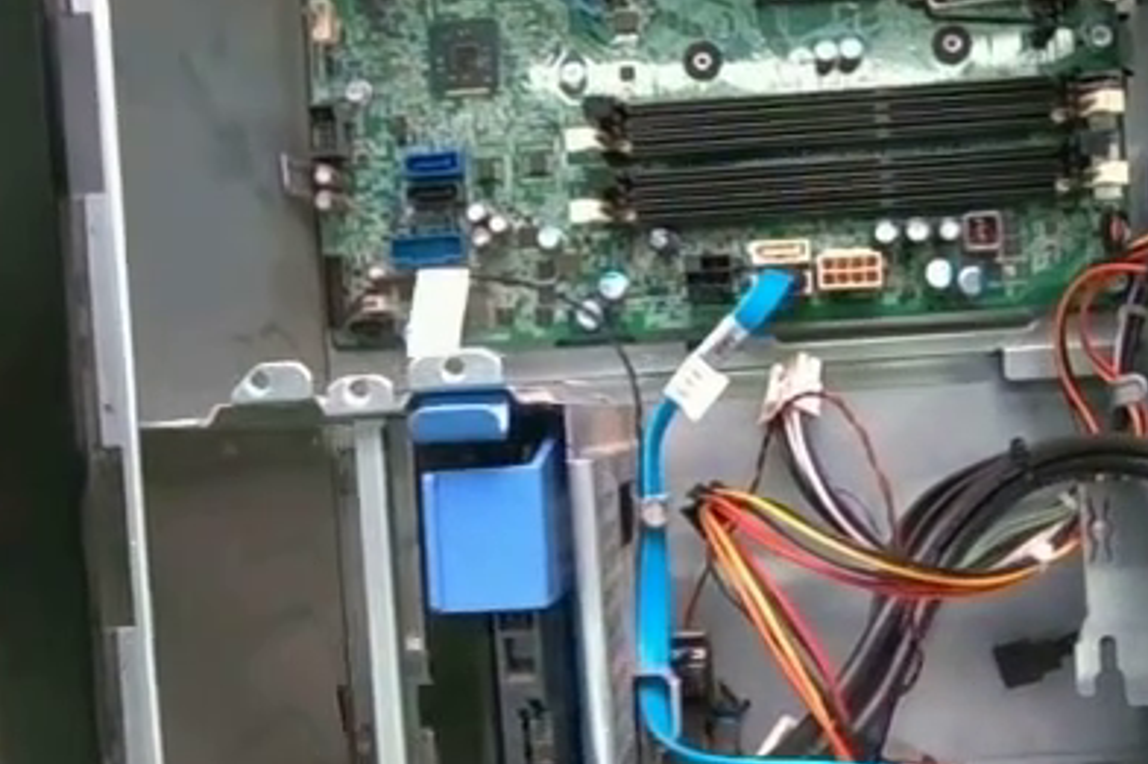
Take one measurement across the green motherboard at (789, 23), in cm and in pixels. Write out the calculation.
Physical span ≈ 24.3 cm
Edges: (308, 23), (1117, 23)
Span in the image = 1117 - 308 = 809 px
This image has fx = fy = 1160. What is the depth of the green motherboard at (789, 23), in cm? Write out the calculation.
Depth = focal length * physical span / span in the image = 1160 * 24.3 / 809 = 34.8 cm
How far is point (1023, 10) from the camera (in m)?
0.345
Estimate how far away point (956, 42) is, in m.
0.346
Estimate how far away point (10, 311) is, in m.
0.197
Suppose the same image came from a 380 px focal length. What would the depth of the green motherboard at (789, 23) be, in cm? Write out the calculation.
Depth = focal length * physical span / span in the image = 380 * 24.3 / 809 = 11.4 cm
